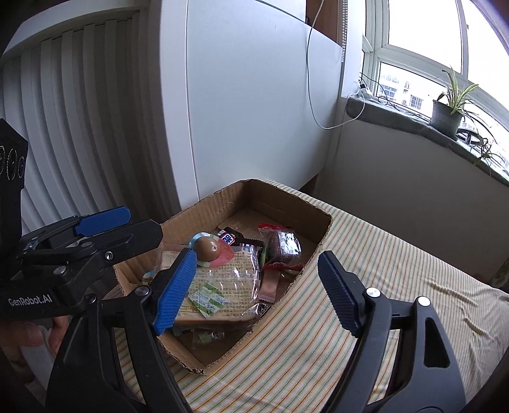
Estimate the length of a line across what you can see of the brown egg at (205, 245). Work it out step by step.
True size ≈ 2.8 cm
Endpoints: (201, 236), (211, 260)
Apparent size = √((211 - 201)² + (260 - 236)²) = 26 px
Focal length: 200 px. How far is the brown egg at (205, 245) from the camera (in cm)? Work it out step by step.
Depth = focal length · true size / apparent size = 200 · 2.8 / 26 = 21.5 cm
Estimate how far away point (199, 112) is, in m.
0.245
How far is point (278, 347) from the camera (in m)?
0.173
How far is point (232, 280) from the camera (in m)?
0.188
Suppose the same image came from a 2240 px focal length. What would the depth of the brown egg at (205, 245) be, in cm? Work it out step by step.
Depth = focal length · true size / apparent size = 2240 · 2.8 / 26 = 241.2 cm
